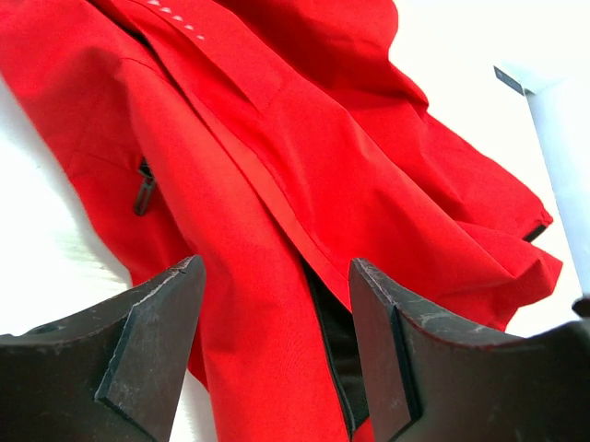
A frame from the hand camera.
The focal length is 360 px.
the spot at x=536, y=412 depth from viewpoint: 0.042 m
the spot at x=14, y=86 depth: 0.187 m
the spot at x=549, y=245 z distance from camera: 0.607 m
the spot at x=171, y=169 depth estimate: 0.181 m
the spot at x=417, y=59 observed depth: 0.550 m
